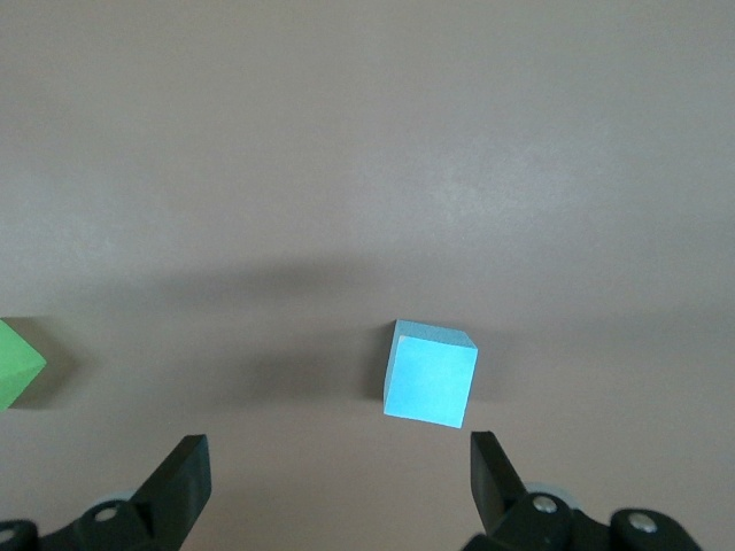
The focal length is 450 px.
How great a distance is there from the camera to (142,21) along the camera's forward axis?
36.1cm

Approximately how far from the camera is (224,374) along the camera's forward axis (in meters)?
0.389

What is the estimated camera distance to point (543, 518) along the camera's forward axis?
0.325ft

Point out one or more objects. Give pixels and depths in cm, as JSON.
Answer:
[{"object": "green block", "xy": [18, 361], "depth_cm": 37.4}]

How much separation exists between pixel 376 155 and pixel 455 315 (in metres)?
0.148

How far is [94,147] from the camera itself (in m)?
0.373

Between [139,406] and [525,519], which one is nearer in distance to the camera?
[525,519]

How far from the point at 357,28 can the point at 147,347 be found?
32.3 cm

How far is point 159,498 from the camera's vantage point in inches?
4.47

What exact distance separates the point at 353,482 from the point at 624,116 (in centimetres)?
38.3

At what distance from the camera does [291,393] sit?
0.388 metres

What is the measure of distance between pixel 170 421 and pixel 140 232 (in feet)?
0.557

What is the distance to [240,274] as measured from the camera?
1.244ft

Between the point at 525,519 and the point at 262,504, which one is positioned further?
the point at 262,504

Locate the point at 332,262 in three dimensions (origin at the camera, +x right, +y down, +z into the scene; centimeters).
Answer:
(-3.2, -1.3, 37.4)

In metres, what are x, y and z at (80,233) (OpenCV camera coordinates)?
(-0.251, -0.038, 0.382)

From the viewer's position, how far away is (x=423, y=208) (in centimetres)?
36.7
